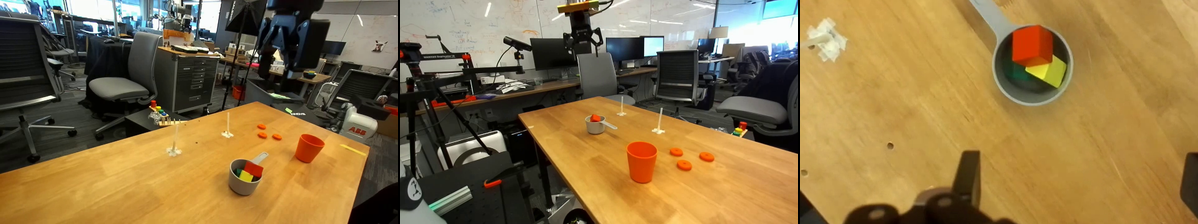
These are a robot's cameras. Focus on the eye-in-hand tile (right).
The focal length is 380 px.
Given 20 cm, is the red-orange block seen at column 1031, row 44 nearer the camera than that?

Nope.

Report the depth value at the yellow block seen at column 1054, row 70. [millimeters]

408 mm.

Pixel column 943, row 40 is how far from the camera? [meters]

0.469 m.

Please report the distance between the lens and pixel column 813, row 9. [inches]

18.8 in.

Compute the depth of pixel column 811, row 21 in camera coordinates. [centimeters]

48.2 cm.

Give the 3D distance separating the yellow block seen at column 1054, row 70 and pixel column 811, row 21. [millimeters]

309 mm.

